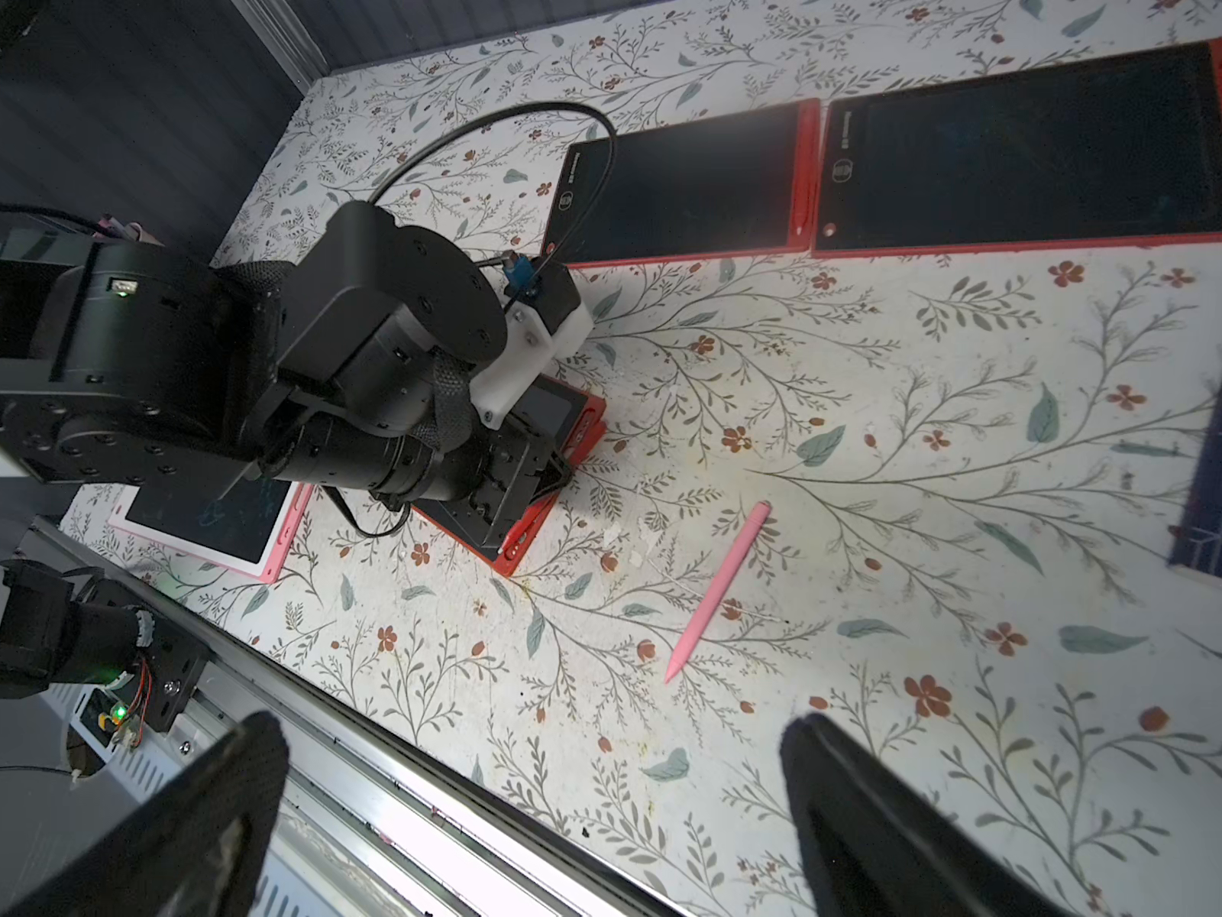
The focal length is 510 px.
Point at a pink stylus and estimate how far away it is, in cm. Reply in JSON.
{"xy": [716, 590], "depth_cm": 31.5}
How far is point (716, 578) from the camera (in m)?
0.32
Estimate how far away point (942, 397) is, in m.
0.31
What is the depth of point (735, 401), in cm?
35.5
